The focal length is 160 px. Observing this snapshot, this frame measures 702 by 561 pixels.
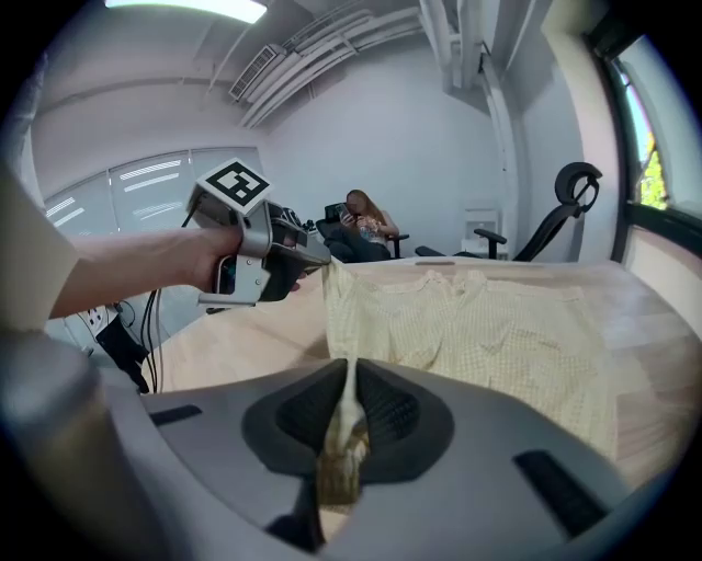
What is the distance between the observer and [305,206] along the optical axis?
2248 millimetres

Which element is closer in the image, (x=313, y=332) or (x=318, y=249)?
(x=318, y=249)

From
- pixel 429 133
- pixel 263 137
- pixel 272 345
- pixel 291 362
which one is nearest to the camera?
pixel 291 362

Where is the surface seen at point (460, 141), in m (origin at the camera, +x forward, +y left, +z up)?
(1.129, -1.041, 1.297)

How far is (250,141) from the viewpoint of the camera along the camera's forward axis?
191.5cm

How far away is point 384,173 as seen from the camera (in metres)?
1.612

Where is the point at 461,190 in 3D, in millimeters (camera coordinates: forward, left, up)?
(1325, -1080, 861)

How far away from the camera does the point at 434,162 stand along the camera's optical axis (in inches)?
52.49

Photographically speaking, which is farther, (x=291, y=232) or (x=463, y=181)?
(x=463, y=181)

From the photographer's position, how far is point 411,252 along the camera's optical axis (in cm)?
182.6

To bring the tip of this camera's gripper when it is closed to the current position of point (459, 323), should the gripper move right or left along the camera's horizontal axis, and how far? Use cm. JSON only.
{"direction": "right", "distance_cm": 18.2}

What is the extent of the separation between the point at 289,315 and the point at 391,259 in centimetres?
107.4

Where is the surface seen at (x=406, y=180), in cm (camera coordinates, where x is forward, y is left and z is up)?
(153.8, -58.5, 102.9)

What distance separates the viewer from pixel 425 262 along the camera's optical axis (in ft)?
1.606

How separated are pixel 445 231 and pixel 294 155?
88.96 inches

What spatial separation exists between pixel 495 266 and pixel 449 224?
4.675ft

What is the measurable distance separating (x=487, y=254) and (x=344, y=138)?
1940 mm

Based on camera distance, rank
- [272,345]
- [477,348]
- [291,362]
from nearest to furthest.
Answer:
[477,348] → [291,362] → [272,345]

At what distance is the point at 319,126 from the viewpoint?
65.67 inches

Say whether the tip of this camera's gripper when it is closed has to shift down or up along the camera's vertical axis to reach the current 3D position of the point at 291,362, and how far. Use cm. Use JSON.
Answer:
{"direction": "down", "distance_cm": 8.5}

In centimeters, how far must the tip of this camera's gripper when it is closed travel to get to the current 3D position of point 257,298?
10.6

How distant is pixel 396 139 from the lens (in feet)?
4.575

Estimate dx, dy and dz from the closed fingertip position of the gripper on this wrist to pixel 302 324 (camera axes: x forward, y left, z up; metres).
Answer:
(0.230, 0.096, -0.047)

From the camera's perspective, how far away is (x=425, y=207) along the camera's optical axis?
1.571 m

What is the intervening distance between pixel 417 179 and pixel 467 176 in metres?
0.502

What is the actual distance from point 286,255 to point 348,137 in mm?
2141

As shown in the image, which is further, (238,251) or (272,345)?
(272,345)
